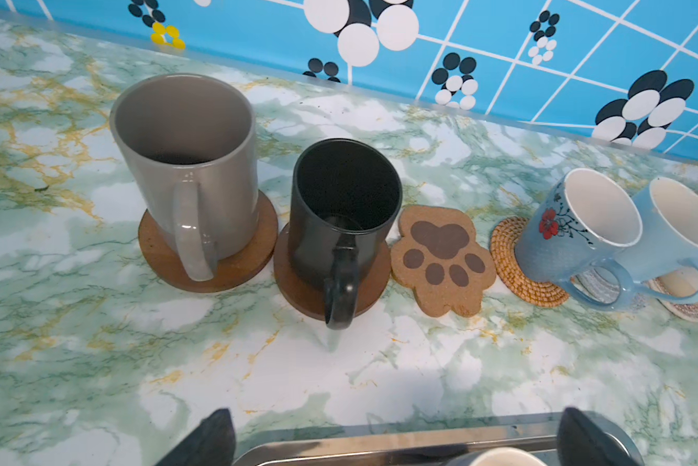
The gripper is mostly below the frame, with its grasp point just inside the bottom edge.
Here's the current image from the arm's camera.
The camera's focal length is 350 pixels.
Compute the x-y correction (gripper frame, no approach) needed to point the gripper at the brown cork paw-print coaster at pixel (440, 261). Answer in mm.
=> Right 53 millimeters, then down 109 millimeters.
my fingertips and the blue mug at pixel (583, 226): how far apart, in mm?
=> 267 millimeters.
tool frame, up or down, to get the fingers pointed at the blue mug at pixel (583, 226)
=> Down.
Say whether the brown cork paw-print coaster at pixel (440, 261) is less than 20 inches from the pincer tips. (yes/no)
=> Yes.
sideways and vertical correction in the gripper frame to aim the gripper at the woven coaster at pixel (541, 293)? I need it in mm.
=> Right 165 millimeters, then down 148 millimeters.
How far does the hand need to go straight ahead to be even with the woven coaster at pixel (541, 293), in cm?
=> 24.8 centimeters.
